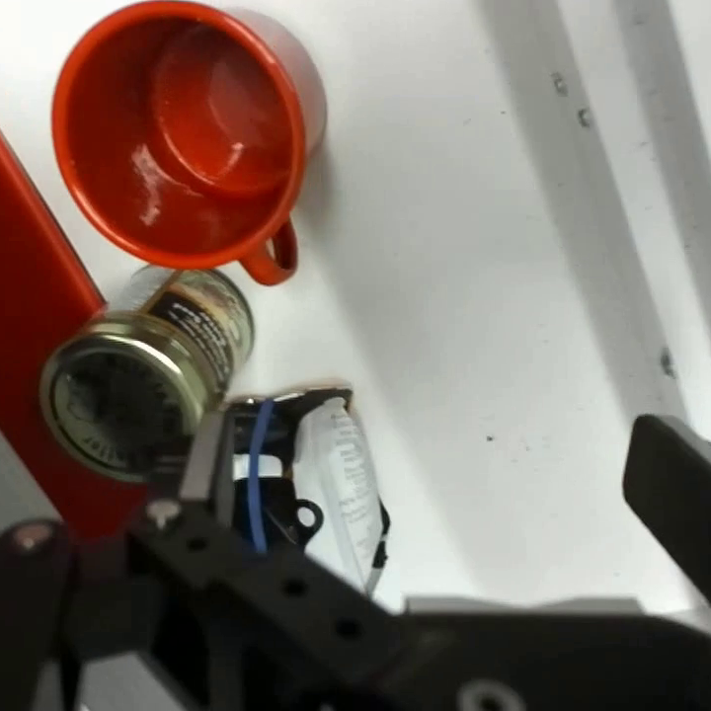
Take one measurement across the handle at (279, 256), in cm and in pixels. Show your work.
True size: about 2.7 cm
Endpoints: (252, 278), (297, 242)
Apparent size = sqrt((297 - 252)^2 + (278 - 242)^2) = 58 px
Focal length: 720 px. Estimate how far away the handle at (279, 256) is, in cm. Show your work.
Distance = focal length * true size / apparent size = 720 * 2.7 / 58 = 33.5 cm
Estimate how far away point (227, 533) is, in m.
0.112
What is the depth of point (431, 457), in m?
0.378
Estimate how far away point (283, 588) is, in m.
0.092
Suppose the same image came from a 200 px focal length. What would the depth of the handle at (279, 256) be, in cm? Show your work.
Distance = focal length * true size / apparent size = 200 * 2.7 / 58 = 9.3 cm
